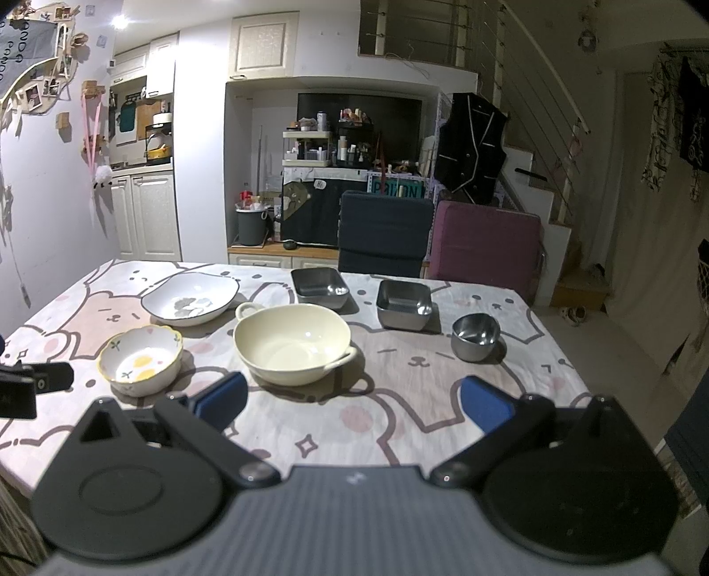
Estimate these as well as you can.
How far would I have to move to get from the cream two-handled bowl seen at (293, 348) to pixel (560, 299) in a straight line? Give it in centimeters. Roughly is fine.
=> 267
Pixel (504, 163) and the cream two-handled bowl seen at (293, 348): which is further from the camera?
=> pixel (504, 163)
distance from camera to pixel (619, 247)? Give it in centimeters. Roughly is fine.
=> 233
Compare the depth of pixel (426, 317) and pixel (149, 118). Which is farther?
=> pixel (149, 118)
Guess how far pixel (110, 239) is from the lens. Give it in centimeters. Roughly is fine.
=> 116
